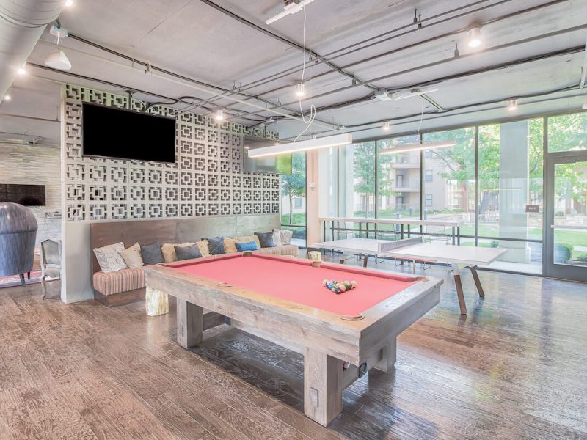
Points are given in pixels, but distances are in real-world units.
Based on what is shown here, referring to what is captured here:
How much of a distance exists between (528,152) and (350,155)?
444 centimetres

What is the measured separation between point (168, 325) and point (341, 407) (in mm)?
2561

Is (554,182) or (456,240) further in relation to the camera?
(456,240)

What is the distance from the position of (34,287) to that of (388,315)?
6.72 metres

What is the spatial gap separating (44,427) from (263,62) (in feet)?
13.8

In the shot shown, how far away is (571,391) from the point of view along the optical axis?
259cm

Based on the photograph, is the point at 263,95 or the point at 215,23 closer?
the point at 215,23

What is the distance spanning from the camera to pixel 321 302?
2.39 metres

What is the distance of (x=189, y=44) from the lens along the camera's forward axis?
3.75 meters

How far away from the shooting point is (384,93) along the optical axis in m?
5.11

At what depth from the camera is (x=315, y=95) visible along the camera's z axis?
18.0ft

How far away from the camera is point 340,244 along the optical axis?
6003 millimetres

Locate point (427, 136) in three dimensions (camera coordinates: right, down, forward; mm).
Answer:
(3238, -2012, 7922)

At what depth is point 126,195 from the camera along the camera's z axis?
5742mm

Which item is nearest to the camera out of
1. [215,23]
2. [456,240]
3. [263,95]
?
[215,23]

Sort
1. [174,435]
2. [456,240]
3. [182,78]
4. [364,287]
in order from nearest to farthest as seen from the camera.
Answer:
[174,435]
[364,287]
[182,78]
[456,240]

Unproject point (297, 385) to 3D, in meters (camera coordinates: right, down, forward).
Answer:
(0.03, 1.38, 2.76)

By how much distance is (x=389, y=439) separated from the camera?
2.11 meters

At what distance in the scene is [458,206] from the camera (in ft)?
24.9

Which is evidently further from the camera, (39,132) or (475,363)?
(39,132)

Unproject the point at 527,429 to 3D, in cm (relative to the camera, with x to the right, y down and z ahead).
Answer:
(156, 140, 217)

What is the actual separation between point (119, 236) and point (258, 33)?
3.94 meters

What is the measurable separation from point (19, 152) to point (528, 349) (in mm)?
12738
